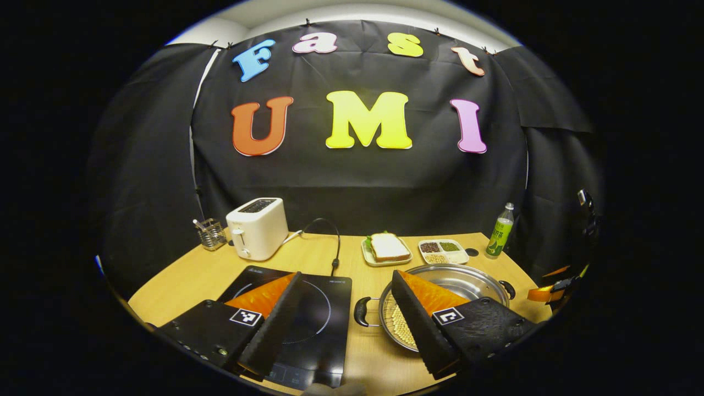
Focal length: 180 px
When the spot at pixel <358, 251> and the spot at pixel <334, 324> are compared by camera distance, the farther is the spot at pixel <358, 251>.
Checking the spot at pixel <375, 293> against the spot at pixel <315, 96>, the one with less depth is the spot at pixel <375, 293>.
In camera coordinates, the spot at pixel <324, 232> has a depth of 72.8 cm.
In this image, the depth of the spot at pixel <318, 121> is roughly 62.6 cm.
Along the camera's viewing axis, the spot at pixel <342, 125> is 63.0 cm out.
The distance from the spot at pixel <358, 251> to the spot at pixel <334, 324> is 33.1 cm.
